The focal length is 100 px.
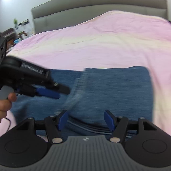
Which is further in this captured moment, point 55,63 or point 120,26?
point 120,26

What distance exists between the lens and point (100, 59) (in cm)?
41.7

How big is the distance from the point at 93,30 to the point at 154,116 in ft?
2.464

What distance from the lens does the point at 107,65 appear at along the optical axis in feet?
1.247

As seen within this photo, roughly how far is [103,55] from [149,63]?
0.689 feet

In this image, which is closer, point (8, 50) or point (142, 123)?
point (142, 123)

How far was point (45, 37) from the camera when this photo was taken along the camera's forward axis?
83.4 cm

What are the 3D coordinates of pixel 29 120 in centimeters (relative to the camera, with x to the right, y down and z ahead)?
(-5.3, 3.3, 7.8)

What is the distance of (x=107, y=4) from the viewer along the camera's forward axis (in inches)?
33.19

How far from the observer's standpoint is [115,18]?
2.338ft

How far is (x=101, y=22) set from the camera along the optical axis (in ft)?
2.489

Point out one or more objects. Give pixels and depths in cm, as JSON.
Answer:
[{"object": "bed", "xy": [114, 43], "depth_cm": 50.3}]

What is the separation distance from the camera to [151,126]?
0.067 metres

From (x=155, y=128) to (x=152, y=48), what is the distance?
526 millimetres

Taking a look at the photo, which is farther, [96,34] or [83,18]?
[83,18]

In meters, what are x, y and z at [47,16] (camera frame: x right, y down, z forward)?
(-0.549, -0.998, 1.099)

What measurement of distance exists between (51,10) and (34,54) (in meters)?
0.965

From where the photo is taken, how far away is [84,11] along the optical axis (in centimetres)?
94.0
